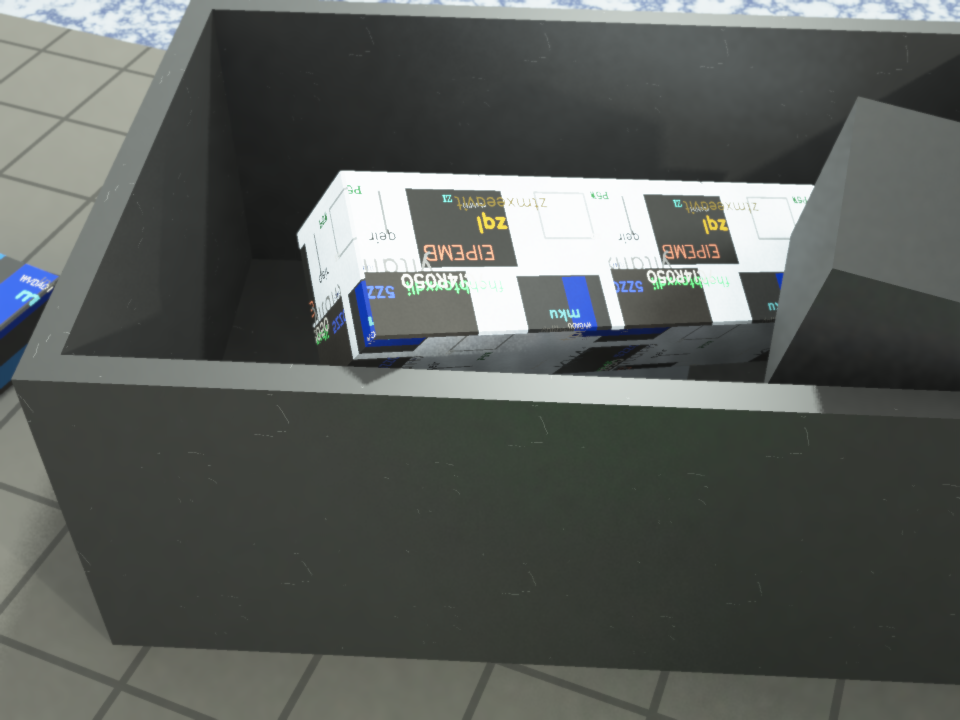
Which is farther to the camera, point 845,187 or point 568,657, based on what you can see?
point 568,657

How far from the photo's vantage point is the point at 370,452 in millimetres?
301

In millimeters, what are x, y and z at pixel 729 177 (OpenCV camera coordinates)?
(99, -73, 465)

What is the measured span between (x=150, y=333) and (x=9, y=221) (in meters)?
0.20

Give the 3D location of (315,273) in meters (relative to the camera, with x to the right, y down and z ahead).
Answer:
(-0.045, -0.024, 0.322)

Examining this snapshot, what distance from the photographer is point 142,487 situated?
315 millimetres

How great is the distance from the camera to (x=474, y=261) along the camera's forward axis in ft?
1.02

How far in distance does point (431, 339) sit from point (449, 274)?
0.062 feet

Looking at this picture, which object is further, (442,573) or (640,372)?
(640,372)

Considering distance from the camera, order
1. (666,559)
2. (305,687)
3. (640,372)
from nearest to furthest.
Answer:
(666,559) → (305,687) → (640,372)

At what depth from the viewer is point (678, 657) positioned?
1.186 feet

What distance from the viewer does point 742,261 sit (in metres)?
0.35

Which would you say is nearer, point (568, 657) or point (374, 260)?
point (374, 260)

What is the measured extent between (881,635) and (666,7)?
230.9cm

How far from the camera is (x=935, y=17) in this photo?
246.5 cm

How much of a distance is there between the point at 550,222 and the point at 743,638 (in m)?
0.14

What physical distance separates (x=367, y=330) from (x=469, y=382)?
29 millimetres

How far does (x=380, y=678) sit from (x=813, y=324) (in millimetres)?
172

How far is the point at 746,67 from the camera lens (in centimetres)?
43.0

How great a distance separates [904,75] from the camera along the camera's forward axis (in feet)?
1.41

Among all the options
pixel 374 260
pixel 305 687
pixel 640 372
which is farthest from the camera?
pixel 640 372

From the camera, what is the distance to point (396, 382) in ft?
0.95

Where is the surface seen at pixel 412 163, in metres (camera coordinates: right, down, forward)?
(-0.027, -0.079, 0.467)
